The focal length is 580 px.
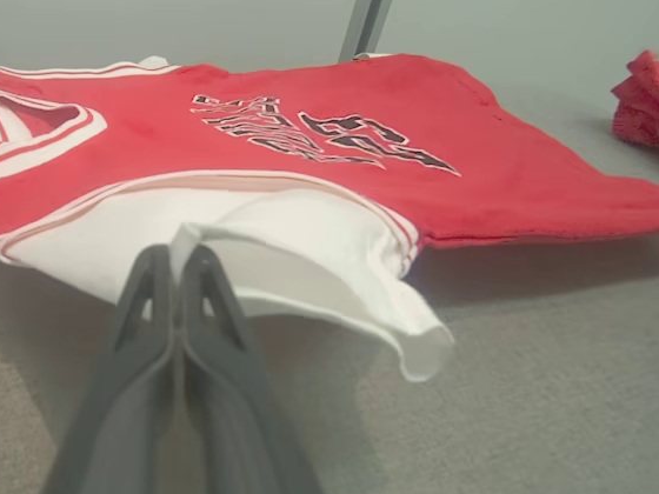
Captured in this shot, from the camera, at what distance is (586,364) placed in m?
0.29

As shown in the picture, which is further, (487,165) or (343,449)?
(487,165)

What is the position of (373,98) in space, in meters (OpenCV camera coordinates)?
(0.033, -0.118, 0.473)

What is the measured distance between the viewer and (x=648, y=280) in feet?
1.19

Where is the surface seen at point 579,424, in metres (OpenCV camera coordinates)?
(0.098, 0.071, 0.264)

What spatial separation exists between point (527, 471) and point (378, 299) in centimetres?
12.0

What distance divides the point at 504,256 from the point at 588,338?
5.5 centimetres

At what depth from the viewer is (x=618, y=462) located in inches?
10.15

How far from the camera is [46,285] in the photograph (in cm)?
22.0

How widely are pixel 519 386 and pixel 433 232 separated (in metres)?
0.07

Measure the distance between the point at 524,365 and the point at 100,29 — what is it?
631 mm

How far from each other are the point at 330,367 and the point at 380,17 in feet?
2.49

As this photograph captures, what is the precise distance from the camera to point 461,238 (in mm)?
281

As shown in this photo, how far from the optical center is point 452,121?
0.46 m

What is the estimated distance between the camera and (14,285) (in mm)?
215

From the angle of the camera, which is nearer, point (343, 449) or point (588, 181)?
point (343, 449)

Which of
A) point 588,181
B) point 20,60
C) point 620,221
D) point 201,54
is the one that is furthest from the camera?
point 201,54

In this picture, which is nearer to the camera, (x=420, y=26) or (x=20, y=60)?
(x=20, y=60)

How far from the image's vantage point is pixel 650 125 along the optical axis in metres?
0.54

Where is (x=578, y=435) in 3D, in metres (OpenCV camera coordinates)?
(0.096, 0.075, 0.260)

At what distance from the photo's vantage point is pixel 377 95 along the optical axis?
481mm

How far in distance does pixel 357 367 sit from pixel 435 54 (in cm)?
84.5

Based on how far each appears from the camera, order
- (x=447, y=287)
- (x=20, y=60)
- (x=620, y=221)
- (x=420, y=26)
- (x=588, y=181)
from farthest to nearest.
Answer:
(x=420, y=26) → (x=20, y=60) → (x=588, y=181) → (x=620, y=221) → (x=447, y=287)
